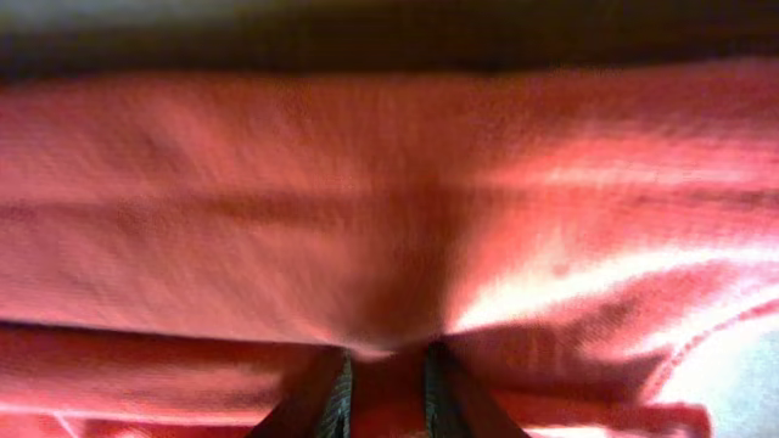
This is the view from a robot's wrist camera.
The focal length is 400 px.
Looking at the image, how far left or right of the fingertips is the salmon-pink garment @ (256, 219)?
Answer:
Approximately 2.5 cm left.
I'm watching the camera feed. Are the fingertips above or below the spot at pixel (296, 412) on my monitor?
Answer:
In the image, the fingertips are above the spot at pixel (296, 412).
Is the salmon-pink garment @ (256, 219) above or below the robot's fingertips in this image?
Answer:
In the image, the salmon-pink garment @ (256, 219) is above the robot's fingertips.
